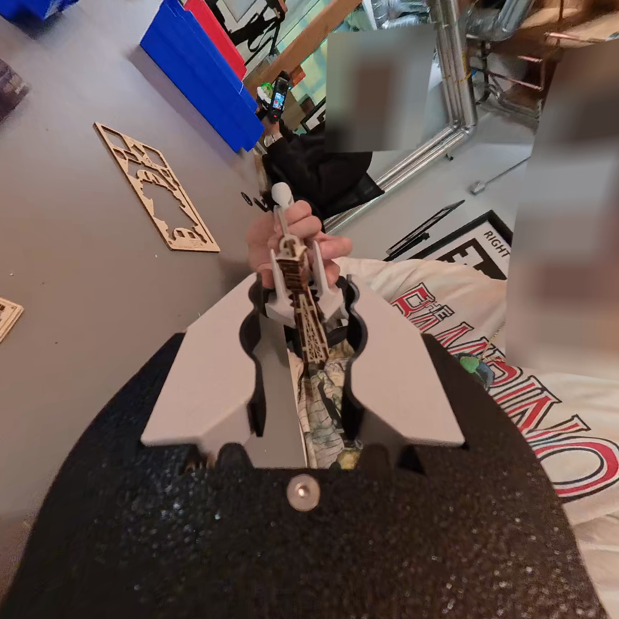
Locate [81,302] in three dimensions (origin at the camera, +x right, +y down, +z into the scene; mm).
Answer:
(-159, -5, 187)

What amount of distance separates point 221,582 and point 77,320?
201mm

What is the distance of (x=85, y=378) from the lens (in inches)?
6.58

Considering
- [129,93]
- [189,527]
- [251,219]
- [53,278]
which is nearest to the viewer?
[189,527]

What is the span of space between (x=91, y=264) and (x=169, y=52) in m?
0.601

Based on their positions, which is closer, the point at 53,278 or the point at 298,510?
the point at 298,510

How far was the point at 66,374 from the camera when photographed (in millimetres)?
160

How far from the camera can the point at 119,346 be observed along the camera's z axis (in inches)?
7.66

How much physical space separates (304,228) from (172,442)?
0.220 m

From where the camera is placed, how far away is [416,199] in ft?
11.670

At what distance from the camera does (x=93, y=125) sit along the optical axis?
291mm

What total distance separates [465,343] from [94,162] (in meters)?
0.477

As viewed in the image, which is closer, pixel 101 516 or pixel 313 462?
pixel 101 516

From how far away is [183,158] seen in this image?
43.3 centimetres

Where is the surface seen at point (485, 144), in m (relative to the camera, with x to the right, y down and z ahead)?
(2.145, -2.014, 3.340)

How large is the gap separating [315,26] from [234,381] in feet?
13.961

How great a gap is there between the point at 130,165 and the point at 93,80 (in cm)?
13.9

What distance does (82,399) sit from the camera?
0.526 feet

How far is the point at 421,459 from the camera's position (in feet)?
0.197

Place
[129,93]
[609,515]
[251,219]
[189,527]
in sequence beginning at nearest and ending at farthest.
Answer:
[189,527] → [609,515] → [129,93] → [251,219]

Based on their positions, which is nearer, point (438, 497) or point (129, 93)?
point (438, 497)

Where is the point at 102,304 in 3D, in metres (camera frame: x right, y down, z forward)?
(-0.153, -0.004, 0.199)

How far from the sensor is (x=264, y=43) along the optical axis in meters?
2.700
